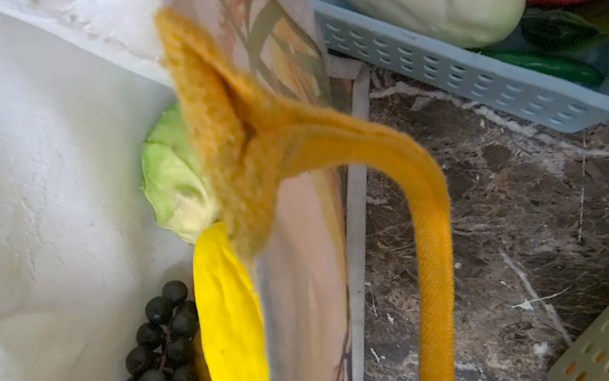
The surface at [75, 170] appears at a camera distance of 212 mm.
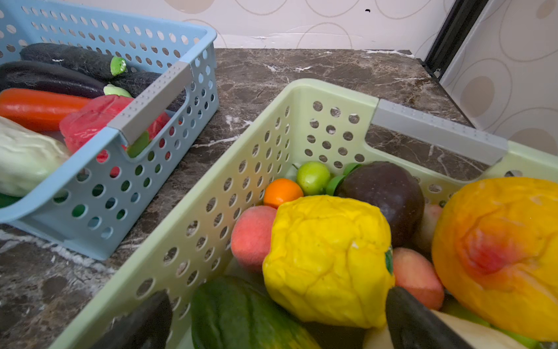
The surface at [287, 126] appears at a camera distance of 179 mm.
